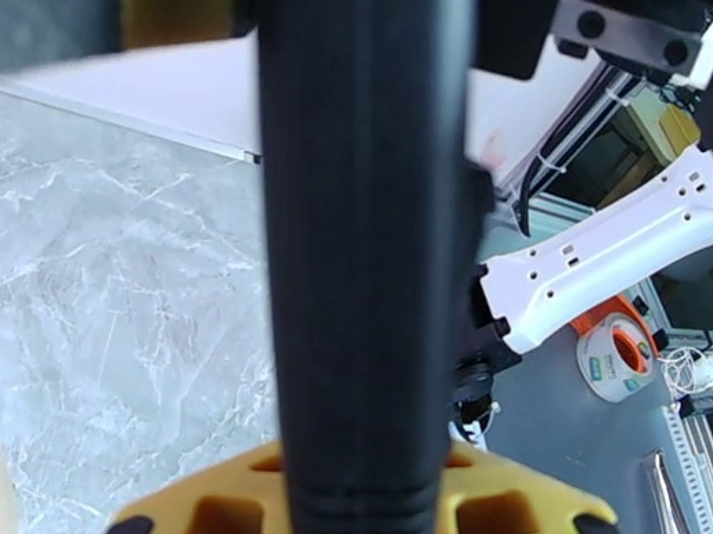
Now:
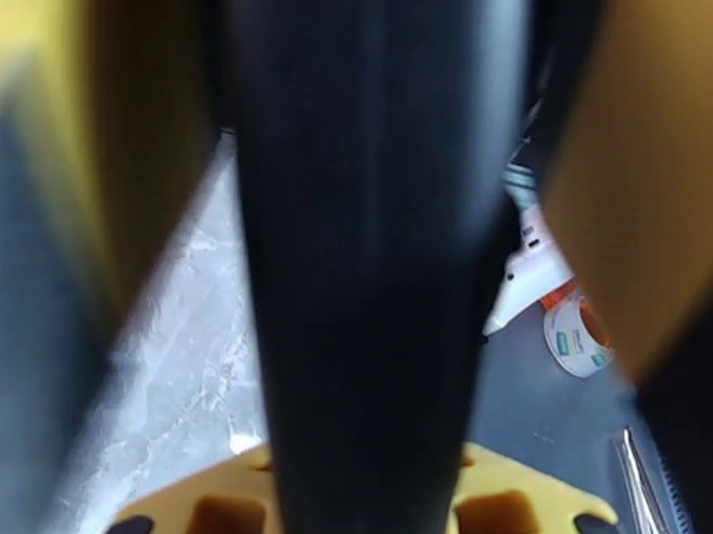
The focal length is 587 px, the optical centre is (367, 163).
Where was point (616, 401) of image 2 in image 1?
[649, 426]
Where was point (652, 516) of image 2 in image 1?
out of view
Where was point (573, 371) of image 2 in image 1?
[606, 396]
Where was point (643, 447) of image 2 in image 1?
[674, 471]
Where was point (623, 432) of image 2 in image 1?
[654, 456]
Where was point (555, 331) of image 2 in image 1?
[588, 356]
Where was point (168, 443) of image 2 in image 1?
[200, 456]
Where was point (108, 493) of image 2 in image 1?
hidden
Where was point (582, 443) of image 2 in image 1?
[613, 466]
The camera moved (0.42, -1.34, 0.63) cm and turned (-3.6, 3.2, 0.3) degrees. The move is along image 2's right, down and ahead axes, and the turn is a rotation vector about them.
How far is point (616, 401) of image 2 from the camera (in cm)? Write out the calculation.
Same point in image 1: (649, 426)
Lens distortion: too large to triangulate
Estimated depth: about 63.6 cm
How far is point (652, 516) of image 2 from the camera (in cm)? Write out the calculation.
Same point in image 1: out of view, so can't triangulate
Estimated depth: about 52.2 cm
